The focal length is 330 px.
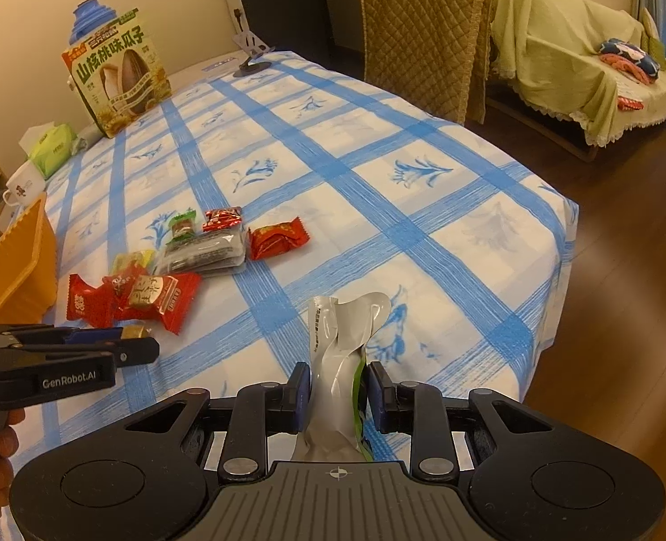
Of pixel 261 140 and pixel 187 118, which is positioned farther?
pixel 187 118

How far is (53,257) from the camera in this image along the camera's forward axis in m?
0.323

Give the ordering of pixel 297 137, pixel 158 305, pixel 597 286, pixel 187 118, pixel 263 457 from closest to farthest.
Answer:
pixel 263 457 < pixel 158 305 < pixel 297 137 < pixel 187 118 < pixel 597 286

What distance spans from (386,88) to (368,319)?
3.343 feet

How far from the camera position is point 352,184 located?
1.007 ft

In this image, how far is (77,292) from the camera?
0.798 ft

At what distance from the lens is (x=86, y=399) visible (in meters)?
0.210

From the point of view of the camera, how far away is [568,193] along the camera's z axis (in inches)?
49.30

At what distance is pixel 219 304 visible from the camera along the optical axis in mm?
245

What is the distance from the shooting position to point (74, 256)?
33.3 cm

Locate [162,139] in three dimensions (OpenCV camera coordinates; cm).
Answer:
(-28.7, -22.4, 48.0)

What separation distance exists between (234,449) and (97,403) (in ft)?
0.774

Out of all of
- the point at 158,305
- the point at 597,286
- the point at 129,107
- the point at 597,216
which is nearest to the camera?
the point at 158,305

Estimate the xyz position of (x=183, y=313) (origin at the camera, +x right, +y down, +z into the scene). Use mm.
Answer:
(-115, 32, 237)

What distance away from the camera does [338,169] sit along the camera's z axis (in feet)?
1.065

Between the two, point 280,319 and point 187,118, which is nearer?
point 280,319

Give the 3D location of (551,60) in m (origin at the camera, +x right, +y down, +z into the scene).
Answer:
(1.122, -1.122, 1.202)

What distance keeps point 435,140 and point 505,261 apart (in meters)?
0.174

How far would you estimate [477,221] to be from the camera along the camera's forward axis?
0.256 metres

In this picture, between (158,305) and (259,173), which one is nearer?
(158,305)

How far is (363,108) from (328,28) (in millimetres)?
900

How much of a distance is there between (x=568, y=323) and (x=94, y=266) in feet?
4.036

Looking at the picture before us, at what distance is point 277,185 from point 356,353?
234mm
